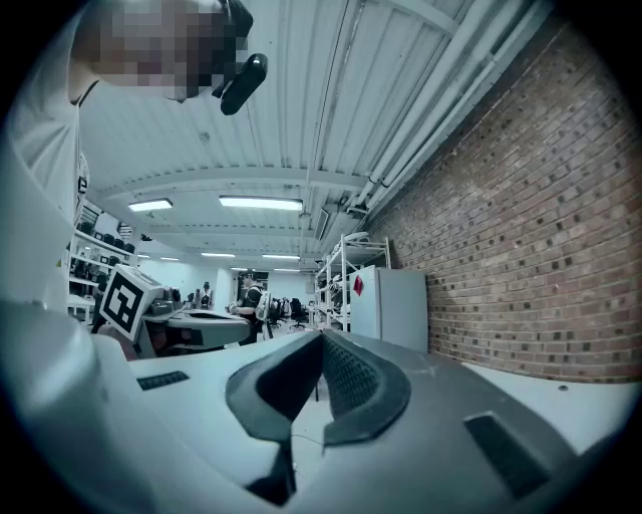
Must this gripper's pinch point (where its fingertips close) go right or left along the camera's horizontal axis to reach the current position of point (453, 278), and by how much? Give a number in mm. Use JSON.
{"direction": "right", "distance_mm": 1035}

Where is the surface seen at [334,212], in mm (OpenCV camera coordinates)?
(191, -722, 2459)

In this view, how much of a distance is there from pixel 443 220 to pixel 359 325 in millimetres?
1183

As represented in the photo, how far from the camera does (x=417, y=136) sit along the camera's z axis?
37.98 inches

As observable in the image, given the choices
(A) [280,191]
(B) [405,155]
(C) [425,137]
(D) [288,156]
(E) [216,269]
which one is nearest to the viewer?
(C) [425,137]

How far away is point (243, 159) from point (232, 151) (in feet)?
0.585

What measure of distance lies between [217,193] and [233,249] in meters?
2.453

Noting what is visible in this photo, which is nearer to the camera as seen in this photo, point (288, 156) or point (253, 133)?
point (253, 133)

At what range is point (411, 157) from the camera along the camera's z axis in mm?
1187

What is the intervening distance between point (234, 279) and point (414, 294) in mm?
5136

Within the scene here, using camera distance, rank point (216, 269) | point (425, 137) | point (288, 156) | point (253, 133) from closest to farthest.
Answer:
point (425, 137)
point (253, 133)
point (288, 156)
point (216, 269)

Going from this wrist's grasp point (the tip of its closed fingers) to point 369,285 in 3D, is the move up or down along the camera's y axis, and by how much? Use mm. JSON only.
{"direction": "down", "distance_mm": 185}

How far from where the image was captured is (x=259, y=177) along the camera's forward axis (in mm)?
1737

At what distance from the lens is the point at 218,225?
10.826 ft

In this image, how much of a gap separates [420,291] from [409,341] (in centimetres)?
43.3

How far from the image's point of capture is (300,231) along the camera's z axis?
12.151 feet

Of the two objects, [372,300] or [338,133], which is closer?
[372,300]

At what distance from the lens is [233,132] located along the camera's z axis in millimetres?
1263

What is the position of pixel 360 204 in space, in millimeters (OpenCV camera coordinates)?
(571, -780, 2197)

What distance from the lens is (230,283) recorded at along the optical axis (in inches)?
178.42

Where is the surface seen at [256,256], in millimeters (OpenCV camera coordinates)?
(-1976, 26, 4265)

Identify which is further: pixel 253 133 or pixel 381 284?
pixel 253 133

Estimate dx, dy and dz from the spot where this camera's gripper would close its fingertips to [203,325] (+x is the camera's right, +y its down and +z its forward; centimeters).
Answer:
(-12.9, 2.7, 3.0)

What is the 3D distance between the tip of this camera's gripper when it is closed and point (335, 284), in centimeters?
182.4

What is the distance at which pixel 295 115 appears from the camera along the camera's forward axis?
1.197 metres

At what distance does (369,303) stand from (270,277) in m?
4.112

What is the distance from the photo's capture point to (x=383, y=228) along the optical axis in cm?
209.5
